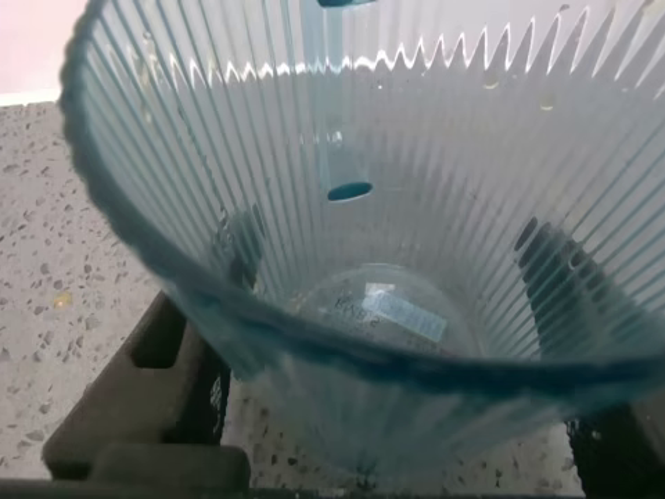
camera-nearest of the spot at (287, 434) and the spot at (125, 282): the spot at (287, 434)
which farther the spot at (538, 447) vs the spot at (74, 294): the spot at (74, 294)
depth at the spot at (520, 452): 12.8 cm
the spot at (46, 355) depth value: 14.2 cm
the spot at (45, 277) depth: 15.9 cm
